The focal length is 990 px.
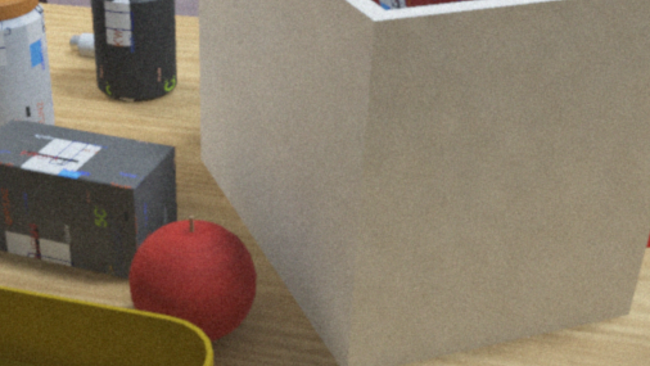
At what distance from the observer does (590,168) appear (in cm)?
58.5

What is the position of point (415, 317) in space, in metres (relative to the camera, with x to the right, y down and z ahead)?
(0.053, 0.080, 0.587)

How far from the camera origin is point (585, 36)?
0.539 metres

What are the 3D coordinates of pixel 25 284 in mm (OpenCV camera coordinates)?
(-203, 69, 653)

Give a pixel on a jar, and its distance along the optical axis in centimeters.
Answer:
(134,28), 88.5 centimeters

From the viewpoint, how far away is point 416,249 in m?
0.562

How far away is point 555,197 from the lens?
585mm

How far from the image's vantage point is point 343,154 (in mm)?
543

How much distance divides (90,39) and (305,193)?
488mm

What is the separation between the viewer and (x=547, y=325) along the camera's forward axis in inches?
25.00

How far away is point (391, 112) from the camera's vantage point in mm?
512

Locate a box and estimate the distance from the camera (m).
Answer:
[68,194], 0.646 m

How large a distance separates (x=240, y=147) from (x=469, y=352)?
224 millimetres

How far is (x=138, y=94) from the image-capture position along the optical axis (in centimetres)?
91.6
